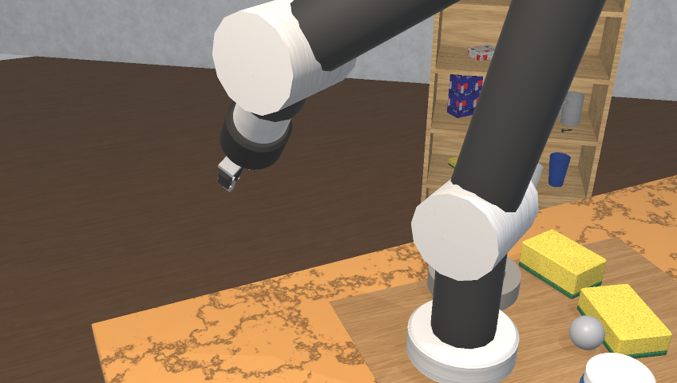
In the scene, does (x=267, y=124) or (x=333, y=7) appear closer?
(x=333, y=7)

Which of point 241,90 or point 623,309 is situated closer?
point 241,90

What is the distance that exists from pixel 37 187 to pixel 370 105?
5.717ft

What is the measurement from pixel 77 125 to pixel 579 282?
3206 millimetres

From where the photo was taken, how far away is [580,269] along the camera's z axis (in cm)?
85.8

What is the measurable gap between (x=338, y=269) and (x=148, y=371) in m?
0.278

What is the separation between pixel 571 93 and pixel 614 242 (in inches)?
64.20

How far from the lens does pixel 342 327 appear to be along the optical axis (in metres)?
0.819

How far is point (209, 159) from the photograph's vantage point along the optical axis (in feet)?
10.686

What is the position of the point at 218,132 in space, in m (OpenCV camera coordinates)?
(-0.597, -0.291, 3.530)

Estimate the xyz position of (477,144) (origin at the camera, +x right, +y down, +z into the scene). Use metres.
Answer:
(0.123, -0.041, 0.630)

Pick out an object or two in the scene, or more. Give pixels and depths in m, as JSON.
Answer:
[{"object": "sponge", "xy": [625, 321], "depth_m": 0.783}]

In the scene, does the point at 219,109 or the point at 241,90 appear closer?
the point at 241,90

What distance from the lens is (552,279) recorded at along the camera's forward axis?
2.904 feet

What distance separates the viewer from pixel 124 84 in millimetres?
4138

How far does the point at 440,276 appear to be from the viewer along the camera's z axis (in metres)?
0.718

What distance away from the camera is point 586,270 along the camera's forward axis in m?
0.859

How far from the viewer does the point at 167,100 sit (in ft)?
12.820
